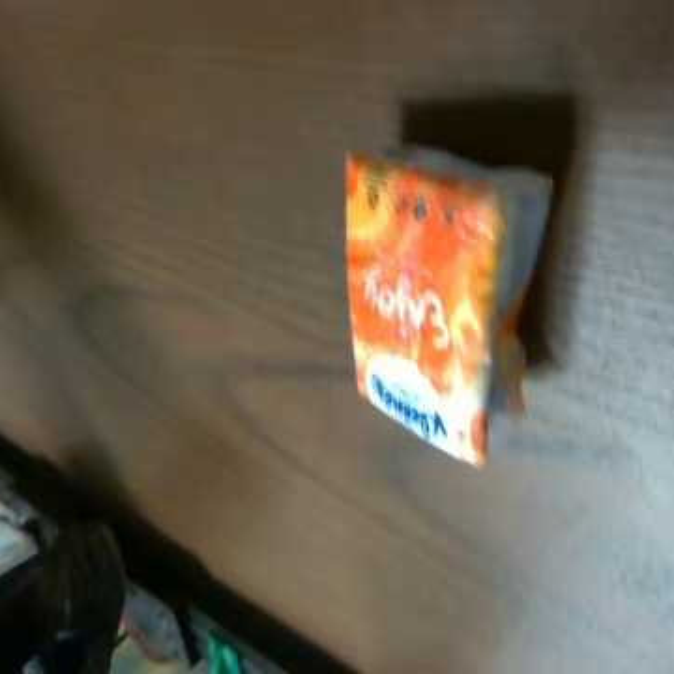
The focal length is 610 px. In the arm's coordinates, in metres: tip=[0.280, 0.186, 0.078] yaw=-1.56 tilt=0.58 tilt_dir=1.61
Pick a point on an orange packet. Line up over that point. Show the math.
Orange packet: at (444, 214)
Where the gripper would land: (598, 345)
Error right in the picture ≈ -0.028 m
Error up in the picture ≈ 0.039 m
Picture right, in the arm's axes = (cos(yaw), sin(yaw)) = (cos(-1.56), sin(-1.56)) = (0.011, -1.000)
Picture up, in the arm's axes = (-sin(yaw), cos(yaw)) = (1.000, 0.011)
Move = error right × picture right + error up × picture up = -0.028 × (0.011, -1.000) + 0.039 × (1.000, 0.011) = (0.039, 0.028) m
New position = tip + move = (0.280, 0.186) + (0.039, 0.028) = (0.319, 0.214) m
Distance to move = √(0.039² + 0.028²) = 0.048 m
Lined up to begin with (within 0.02 m)? 0.048 ≥ 0.02, so no
